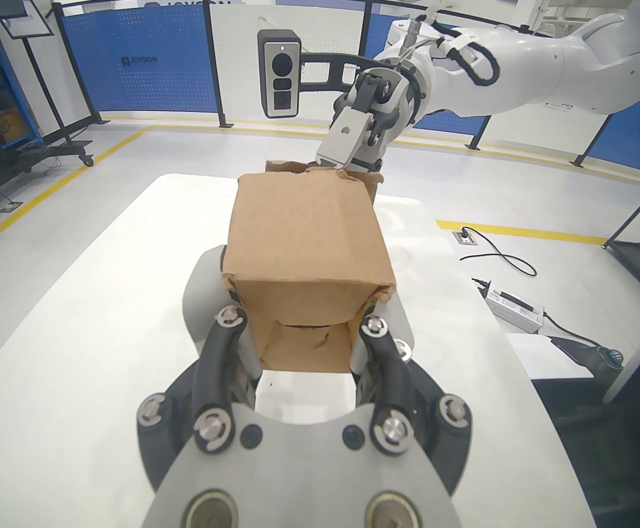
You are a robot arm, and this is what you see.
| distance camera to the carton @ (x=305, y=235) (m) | 0.10 |
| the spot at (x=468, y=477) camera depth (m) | 0.19 |
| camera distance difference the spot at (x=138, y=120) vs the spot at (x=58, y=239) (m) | 1.42 |
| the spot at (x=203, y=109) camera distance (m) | 2.57 |
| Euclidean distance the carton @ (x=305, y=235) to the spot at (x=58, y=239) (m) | 1.79 |
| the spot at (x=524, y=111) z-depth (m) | 2.46 |
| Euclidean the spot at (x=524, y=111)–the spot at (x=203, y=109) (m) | 3.59 |
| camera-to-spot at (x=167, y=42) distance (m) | 2.12 |
